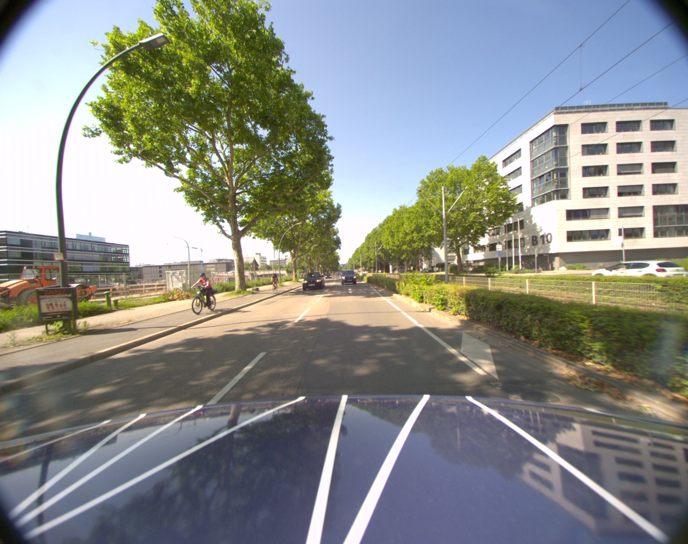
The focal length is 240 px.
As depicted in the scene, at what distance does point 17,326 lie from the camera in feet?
27.0

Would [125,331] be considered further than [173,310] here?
No

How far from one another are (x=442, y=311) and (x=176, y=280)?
106 feet

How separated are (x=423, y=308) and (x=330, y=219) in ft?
118

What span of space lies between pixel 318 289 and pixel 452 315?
18284mm

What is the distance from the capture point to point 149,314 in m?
10.9

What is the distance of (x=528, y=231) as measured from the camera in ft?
142

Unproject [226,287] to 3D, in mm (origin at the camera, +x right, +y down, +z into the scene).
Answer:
(-11504, 1273, 23379)

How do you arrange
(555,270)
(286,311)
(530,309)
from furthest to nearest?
(555,270) > (286,311) > (530,309)

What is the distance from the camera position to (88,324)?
9.05 m

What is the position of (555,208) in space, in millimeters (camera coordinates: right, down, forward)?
(32632, -10318, 37562)

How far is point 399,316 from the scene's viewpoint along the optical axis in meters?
8.68

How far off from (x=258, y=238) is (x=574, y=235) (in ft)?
173

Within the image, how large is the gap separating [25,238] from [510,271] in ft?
410

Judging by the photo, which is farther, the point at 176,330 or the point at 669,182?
the point at 669,182

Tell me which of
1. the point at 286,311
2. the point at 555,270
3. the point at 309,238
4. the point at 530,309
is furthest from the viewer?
the point at 309,238

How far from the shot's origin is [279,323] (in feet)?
28.0

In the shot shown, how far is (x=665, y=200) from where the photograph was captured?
122 feet

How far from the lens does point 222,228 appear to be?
2089cm

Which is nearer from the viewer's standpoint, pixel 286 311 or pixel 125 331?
pixel 125 331

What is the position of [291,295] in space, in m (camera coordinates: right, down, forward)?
(-4.25, 1.65, 19.12)

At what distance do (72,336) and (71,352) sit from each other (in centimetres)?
167

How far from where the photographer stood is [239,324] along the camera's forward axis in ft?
28.7
